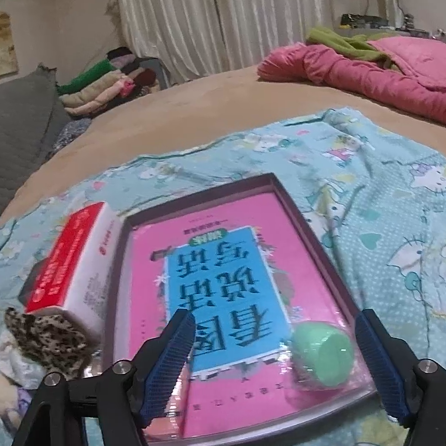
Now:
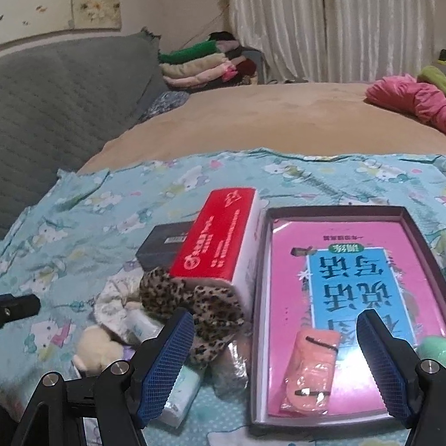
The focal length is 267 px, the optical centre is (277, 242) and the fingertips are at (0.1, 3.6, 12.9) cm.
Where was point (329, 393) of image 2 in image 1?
[183, 412]
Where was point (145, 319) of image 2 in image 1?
[19, 359]
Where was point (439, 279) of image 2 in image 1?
[316, 246]
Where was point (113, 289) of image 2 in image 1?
[5, 336]
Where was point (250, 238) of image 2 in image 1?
[92, 255]
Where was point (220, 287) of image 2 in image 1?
[53, 314]
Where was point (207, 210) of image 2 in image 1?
[60, 238]
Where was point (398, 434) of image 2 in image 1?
out of view
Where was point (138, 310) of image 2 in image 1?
[16, 352]
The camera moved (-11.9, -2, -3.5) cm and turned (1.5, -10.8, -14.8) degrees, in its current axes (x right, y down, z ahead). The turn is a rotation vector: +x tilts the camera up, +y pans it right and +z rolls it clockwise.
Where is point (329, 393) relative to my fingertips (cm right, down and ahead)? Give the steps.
Match in image 1: (183, 412)
Lens distortion: too large to triangulate
Depth ~ 20.4 cm
Right of the camera ~ 4.5 cm
Down from the camera ~ 13.2 cm
From the fingertips = (right, down, depth) - fingertips = (4.5, 13.2, 20.4) - (0.1, 3.6, 12.9) = (4.4, 9.6, 7.5) cm
If I closed now, would that point be between the fingertips? no
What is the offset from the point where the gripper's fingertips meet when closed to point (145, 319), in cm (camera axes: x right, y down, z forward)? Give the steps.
Match in image 1: (19, 359)
Lens distortion: too large to triangulate
Depth ~ 22.8 cm
Right of the camera ~ -12.8 cm
Down from the camera ~ 7.4 cm
From the fingertips = (right, down, depth) - fingertips = (-12.8, 7.4, 22.8) - (0.1, 3.6, 12.9) = (-12.9, 3.8, 9.9) cm
If I closed now, would that point be between the fingertips? no
